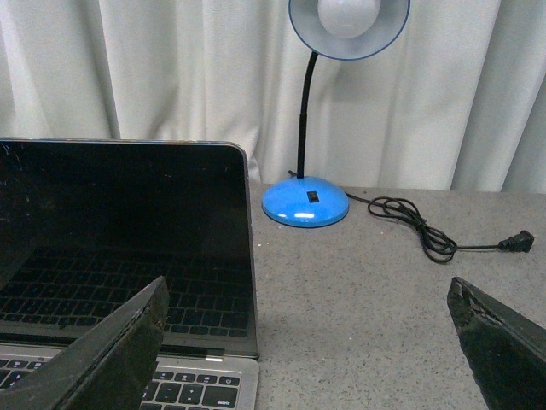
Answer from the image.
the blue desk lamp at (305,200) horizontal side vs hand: right
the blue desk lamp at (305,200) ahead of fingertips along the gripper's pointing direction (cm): 40.0
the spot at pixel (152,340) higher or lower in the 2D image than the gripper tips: lower
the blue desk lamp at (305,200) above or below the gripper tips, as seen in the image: above
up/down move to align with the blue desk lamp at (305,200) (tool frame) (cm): down: 18.9
